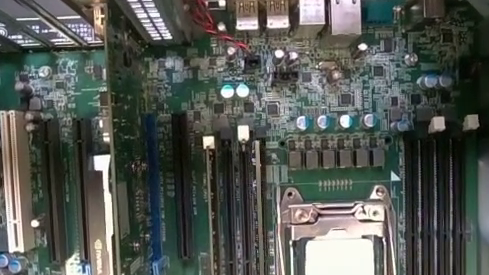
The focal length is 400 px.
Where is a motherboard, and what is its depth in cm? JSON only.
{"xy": [157, 182], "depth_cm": 24.8}
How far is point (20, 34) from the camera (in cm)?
21.6
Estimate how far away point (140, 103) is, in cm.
22.4
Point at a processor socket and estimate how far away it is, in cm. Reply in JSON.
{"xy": [337, 247], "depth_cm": 24.5}
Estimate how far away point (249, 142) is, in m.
0.240
